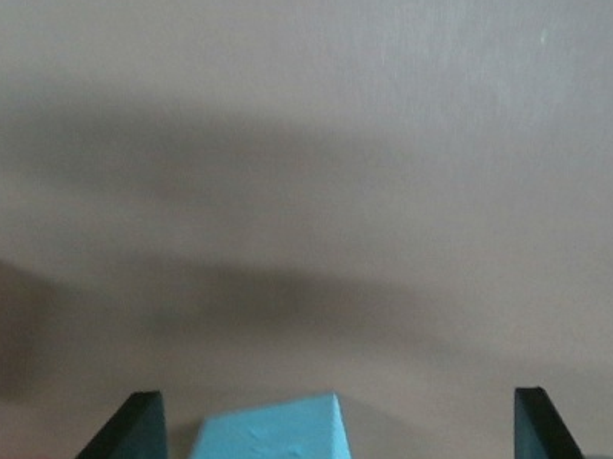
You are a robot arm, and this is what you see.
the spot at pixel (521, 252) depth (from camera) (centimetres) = 26.3
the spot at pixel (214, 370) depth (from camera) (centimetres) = 28.5
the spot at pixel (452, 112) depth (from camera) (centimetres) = 25.0
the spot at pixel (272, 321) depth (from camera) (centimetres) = 27.7
